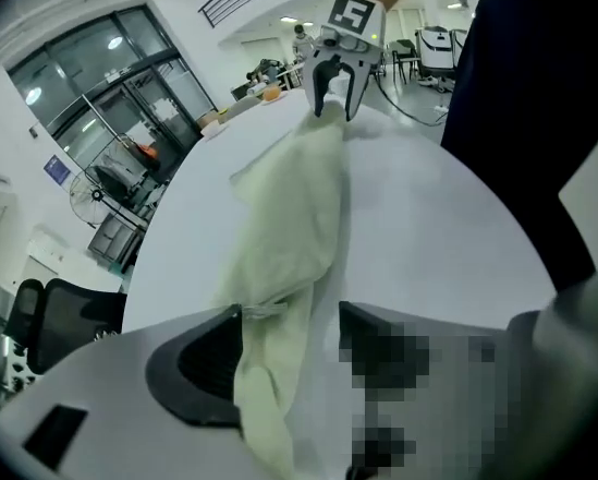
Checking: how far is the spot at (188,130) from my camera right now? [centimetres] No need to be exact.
291 centimetres.

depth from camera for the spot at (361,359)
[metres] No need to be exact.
0.07 metres.

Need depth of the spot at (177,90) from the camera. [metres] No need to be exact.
2.34 metres.

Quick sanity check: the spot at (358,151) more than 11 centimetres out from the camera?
Yes.

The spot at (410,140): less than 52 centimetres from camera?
Yes.

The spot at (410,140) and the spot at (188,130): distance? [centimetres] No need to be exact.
456 centimetres.

